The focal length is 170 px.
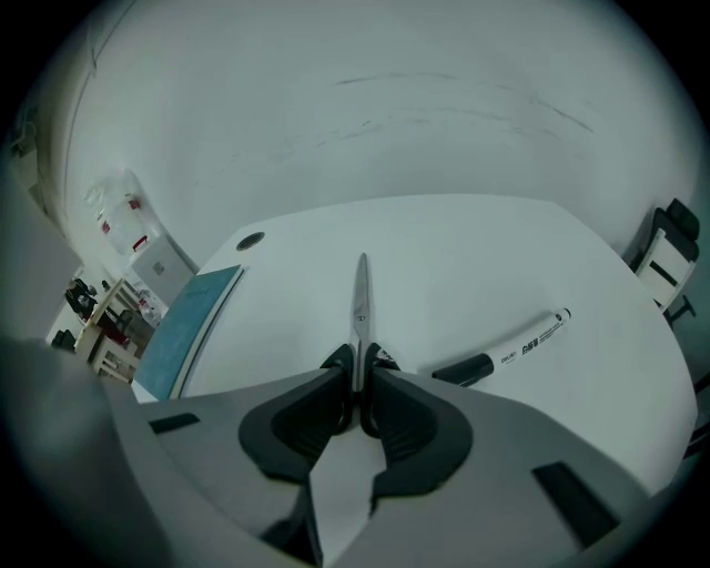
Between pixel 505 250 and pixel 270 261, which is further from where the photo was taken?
pixel 270 261

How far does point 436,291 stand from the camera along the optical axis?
0.498ft

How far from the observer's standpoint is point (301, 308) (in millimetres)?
166

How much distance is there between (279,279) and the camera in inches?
8.15

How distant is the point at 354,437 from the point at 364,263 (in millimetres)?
166

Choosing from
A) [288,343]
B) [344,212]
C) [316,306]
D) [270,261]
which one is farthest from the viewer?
[344,212]

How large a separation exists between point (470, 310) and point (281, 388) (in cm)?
15.4

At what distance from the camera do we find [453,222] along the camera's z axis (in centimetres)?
23.9

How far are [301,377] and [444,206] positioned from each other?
13.68 inches

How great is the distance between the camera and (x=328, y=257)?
0.220 meters

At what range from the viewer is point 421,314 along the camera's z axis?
13.8 centimetres

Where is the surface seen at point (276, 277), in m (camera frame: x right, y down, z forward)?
(-0.106, -0.009, 0.210)

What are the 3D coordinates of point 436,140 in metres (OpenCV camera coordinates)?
(0.238, -0.428, 0.376)

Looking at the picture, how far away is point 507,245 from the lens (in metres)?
0.181

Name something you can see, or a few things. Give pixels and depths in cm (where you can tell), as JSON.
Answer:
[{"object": "marker pen", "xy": [508, 353]}, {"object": "notebook", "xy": [185, 328]}, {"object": "scissors", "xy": [359, 294], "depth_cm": 16.2}]

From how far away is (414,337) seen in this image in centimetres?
12.4

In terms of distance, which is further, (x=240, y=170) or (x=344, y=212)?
(x=240, y=170)

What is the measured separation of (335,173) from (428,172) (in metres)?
0.296
